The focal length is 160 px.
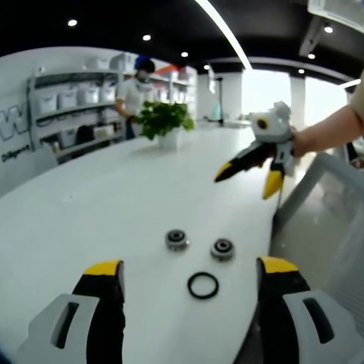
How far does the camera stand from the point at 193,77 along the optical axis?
13.357ft

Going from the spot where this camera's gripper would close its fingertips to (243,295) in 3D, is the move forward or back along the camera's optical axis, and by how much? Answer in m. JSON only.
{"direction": "forward", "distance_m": 0.063}

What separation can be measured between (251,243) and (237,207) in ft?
0.403

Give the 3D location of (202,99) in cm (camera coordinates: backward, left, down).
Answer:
(-463.9, -64.5, -262.1)

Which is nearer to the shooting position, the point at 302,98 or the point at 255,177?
the point at 255,177

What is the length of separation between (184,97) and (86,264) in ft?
14.272

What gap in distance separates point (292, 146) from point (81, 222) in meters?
0.506

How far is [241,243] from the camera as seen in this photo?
10.79 inches

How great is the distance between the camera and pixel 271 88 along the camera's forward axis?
3798mm

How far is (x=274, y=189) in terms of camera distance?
21.4 centimetres

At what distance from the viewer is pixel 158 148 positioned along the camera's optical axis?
0.985 meters

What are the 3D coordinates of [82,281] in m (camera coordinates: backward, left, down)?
(-0.066, 0.057, 0.056)

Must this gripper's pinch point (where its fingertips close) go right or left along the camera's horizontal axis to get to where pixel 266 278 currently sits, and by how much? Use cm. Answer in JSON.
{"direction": "right", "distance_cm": 4.0}

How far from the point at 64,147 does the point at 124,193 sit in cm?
203.2

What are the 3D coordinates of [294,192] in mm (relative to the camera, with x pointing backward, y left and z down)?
(-302, -253, 23)

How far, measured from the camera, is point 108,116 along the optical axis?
8.266 ft

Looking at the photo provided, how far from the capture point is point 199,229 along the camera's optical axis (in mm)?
318

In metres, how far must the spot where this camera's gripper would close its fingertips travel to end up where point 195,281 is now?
0.131

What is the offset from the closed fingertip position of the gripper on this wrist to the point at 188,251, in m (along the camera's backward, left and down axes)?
(-0.152, -0.004, 0.062)

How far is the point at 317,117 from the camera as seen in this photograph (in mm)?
3192

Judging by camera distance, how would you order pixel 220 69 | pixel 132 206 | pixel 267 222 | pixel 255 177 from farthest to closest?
pixel 220 69 > pixel 255 177 > pixel 132 206 > pixel 267 222

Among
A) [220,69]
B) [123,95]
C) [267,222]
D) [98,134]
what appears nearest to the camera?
[267,222]

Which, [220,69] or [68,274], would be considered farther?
[220,69]

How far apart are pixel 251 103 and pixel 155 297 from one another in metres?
5.343

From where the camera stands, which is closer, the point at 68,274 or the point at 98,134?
the point at 68,274

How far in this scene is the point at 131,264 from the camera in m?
0.241

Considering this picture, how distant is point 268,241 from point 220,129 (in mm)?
1674
